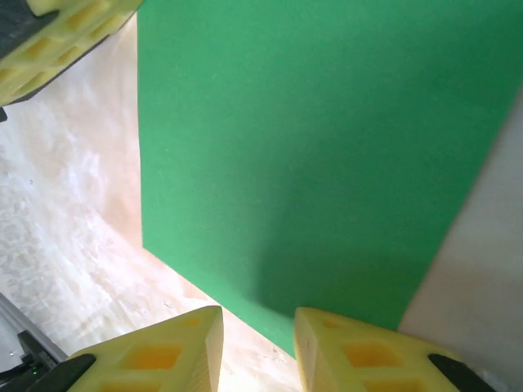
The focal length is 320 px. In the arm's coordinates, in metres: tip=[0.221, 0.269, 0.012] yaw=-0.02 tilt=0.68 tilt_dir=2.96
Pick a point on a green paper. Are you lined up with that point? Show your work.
Green paper: at (316, 134)
Where the gripper would land, going straight down: (272, 313)
Gap right in the image ≈ 0.013 m
Gap up in the image ≈ 0.054 m
Image right, in the arm's axes = (cos(yaw), sin(yaw)) = (cos(-0.02), sin(-0.02)) = (1.000, -0.020)
Image up, in the arm's axes = (-sin(yaw), cos(yaw)) = (0.020, 1.000)
Move = gap right × image right + gap up × image up = 0.013 × (1.000, -0.020) + 0.054 × (0.020, 1.000) = (0.014, 0.054) m
Target = tip + move = (0.221, 0.269) + (0.014, 0.054) = (0.235, 0.323) m
Distance to move = √(0.014² + 0.054²) = 0.056 m
Lined up (within 0.02 m)? 0.056 ≥ 0.02, so no
